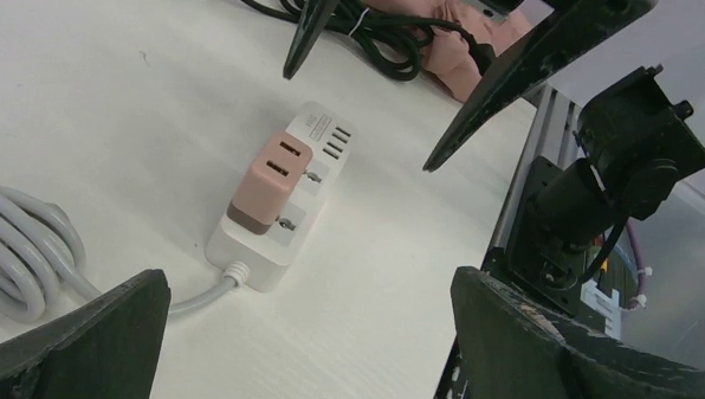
Farther one, the spot at pixel 479,397 or the spot at pixel 196,83?
Farther: the spot at pixel 196,83
Range to the spot at pixel 28,371, in mm?
Maybe 74 mm.
Work out how far the spot at pixel 90,341 is from the camera's viewpoint. Give it in mm.
Looks like 93 mm.
Is the spot at pixel 43,336 nearer the camera than the spot at pixel 539,132 is?
Yes.
For this image, determine the depth of the spot at pixel 530,181. Give it in mm.
Close to 520 mm.
How far apart, point to point, are the spot at pixel 539,132 and the spot at pixel 43,336, in mm?
Just about 605 mm.
